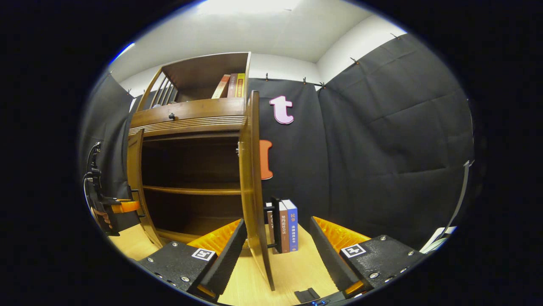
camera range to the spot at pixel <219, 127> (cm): 42.6
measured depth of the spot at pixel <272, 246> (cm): 46.3
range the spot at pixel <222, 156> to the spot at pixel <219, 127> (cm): 35.8
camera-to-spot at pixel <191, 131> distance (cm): 40.5
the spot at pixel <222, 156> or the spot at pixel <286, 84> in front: spot at pixel <222, 156>
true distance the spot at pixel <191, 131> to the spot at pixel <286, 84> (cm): 101.8
